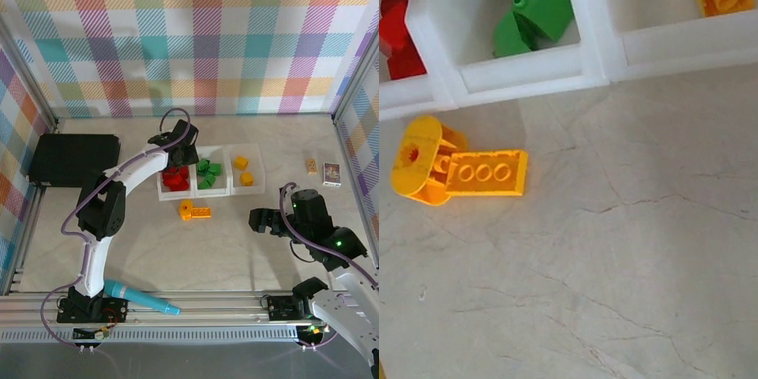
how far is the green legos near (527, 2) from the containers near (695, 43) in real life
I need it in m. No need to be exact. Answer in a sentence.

The containers near (695, 43) and the green legos near (527, 2) sit about 0.14 metres from each other.

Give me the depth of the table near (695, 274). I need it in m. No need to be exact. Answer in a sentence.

The table near (695, 274) sits 0.26 metres from the camera.

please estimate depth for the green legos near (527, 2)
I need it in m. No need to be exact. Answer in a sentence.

In camera coordinates, the green legos near (527, 2) has a depth of 0.34 metres.

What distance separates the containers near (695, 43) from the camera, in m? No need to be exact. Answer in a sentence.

The camera depth at the containers near (695, 43) is 0.26 metres.

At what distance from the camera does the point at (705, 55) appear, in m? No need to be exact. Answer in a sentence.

The point at (705, 55) appears at a camera distance of 0.26 metres.

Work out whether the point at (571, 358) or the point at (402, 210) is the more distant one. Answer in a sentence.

Of the point at (571, 358) and the point at (402, 210), the one farther from the camera is the point at (402, 210).

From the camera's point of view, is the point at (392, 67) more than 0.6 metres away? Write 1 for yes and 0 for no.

0

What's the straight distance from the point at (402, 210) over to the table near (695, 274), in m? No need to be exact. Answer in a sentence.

The point at (402, 210) and the table near (695, 274) sit about 0.24 metres from each other.

